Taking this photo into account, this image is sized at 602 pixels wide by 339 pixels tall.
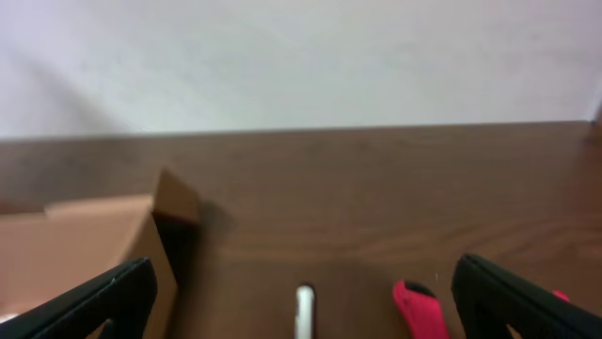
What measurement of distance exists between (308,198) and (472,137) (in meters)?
0.355

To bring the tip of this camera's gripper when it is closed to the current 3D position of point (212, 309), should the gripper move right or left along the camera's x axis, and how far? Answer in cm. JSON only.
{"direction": "left", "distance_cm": 8.0}

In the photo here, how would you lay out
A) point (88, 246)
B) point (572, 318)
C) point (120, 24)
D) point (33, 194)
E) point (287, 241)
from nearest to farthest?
point (572, 318), point (88, 246), point (287, 241), point (33, 194), point (120, 24)

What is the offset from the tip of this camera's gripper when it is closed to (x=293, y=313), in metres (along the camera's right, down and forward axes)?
(-0.005, 0.095, 0.179)

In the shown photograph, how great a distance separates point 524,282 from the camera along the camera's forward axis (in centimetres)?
6.9

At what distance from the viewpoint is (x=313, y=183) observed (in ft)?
1.497

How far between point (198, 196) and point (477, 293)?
1.336 ft

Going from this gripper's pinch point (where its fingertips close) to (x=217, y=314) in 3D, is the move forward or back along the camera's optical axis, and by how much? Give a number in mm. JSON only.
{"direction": "forward", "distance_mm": 181}

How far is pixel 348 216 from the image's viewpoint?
38.8 cm

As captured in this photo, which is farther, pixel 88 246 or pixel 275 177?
pixel 275 177

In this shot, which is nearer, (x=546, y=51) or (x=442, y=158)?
(x=442, y=158)

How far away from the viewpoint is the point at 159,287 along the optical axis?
0.260m

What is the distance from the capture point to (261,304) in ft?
0.928

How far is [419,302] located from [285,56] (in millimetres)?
452

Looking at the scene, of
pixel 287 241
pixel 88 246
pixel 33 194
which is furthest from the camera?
pixel 33 194

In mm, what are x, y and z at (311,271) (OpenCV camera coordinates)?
(14, 106, 314)

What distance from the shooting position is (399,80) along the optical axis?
572mm

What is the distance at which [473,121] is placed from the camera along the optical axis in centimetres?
61.1

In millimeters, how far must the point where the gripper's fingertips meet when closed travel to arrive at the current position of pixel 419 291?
217

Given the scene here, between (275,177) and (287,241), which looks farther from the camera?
(275,177)

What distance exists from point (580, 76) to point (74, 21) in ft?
3.022

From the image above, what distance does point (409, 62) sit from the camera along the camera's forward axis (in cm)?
55.4

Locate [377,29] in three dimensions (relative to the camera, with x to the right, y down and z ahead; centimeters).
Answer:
(13.8, -24.0, 52.8)

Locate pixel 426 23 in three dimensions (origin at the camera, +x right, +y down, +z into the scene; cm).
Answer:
(22.1, -24.9, 52.1)

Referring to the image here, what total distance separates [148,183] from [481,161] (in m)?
0.531

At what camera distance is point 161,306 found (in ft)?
0.859

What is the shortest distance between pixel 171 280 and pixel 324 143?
36.1cm
